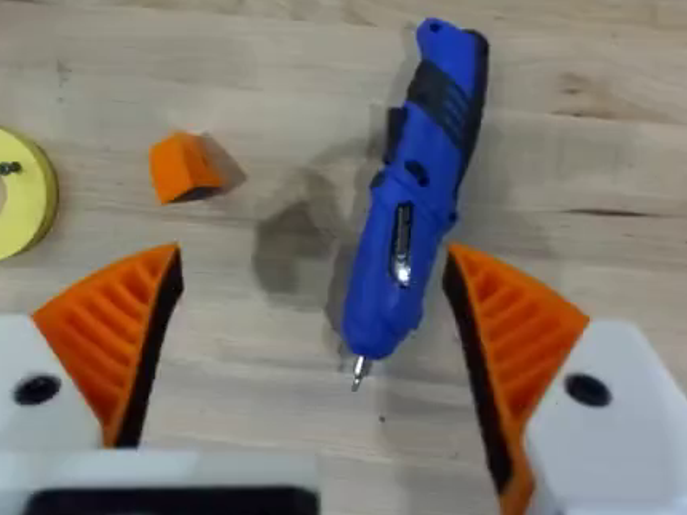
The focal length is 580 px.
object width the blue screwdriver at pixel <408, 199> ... 5.4 centimetres
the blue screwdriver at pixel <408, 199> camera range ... 34.3 centimetres
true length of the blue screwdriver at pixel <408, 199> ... 20.4 centimetres
